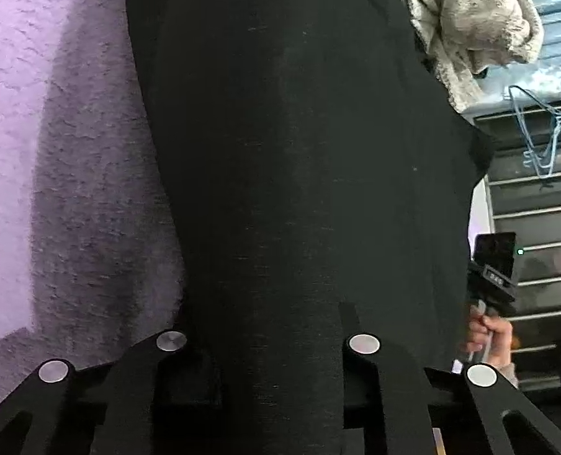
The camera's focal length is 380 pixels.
**Along the viewing direction, how far away is the phone near (489, 274)? Use a full sentence.**
The photo places the phone near (489, 274) at a depth of 48.7 centimetres.

**If I drew a straight line from the surface at (493, 442) to the metal rack near (558, 209), how long would it be? Use a full sentence.**
From the surface at (493, 442) to the metal rack near (558, 209) it is 152.0 centimetres.

**Is it the surface at (122, 7) or the metal rack near (558, 209) that's farther from the camera? Use a full sentence.**
Of the two, the surface at (122, 7) and the metal rack near (558, 209), the farther is the metal rack near (558, 209).

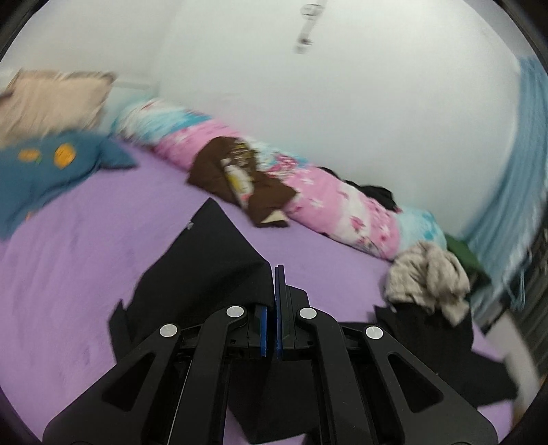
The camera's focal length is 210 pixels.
**Along the viewing direction, how far away is the surface at (426, 209)? Use a full sentence.**
The photo places the surface at (426, 209) at a depth of 106.3 centimetres.

**If I drew a straight line from the surface at (164, 106) to the surface at (303, 231), how long would it be? Use a full sentence.**
From the surface at (164, 106) to the surface at (303, 231) it is 99.5 centimetres.

**Is it the surface at (109, 240) or the surface at (176, 64) that's farther from the camera? Use a full sentence.**
Of the two, the surface at (109, 240) and the surface at (176, 64), the farther is the surface at (176, 64).

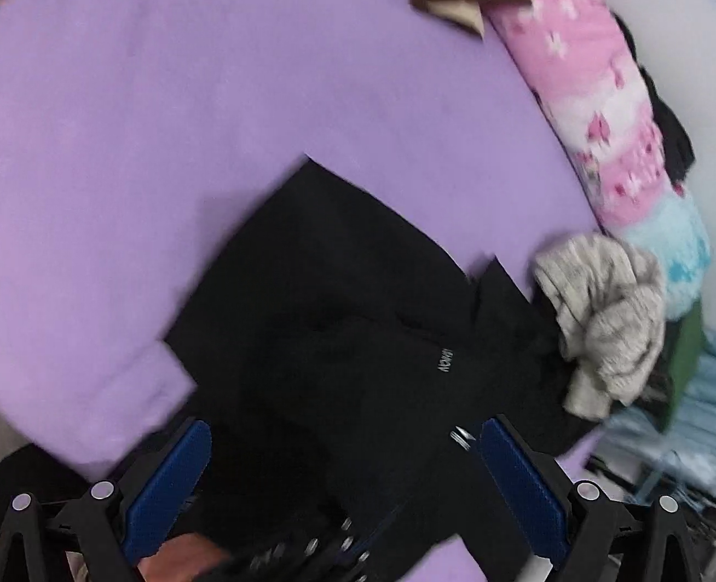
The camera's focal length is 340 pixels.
**Along the viewing direction, how far away is the jacket near (352, 301)? Use a full sentence.**
The photo places the jacket near (352, 301) at a depth of 38.1 centimetres.

**If I drew a straight line from the surface at (306, 323) to the jacket near (352, 301), how long would it be? Use a full sentence.**
From the surface at (306, 323) to the jacket near (352, 301) it is 5.9 centimetres.

**Is it the surface at (196, 84) or the surface at (528, 364) that's farther from the camera? Use a full sentence.**
Of the two, the surface at (196, 84) and the surface at (528, 364), the farther is the surface at (528, 364).

